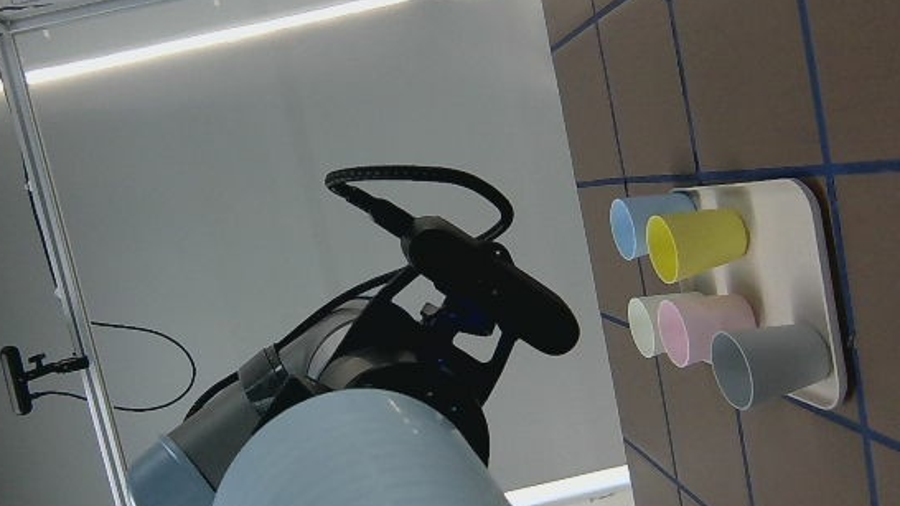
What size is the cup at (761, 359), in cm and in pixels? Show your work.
True size ~ 10.4 cm
Edges: (715, 377), (822, 337)
Size in the image = sqrt((822 - 715)**2 + (377 - 337)**2) = 114 px
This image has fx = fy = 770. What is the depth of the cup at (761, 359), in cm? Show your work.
Depth = focal length * true size / size in the image = 770 * 10.4 / 114 = 70.2 cm
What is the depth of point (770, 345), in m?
0.707
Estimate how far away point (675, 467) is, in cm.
118.1
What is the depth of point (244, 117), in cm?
254.6
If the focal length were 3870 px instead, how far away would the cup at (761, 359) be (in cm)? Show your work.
Depth = focal length * true size / size in the image = 3870 * 10.4 / 114 = 353.1 cm
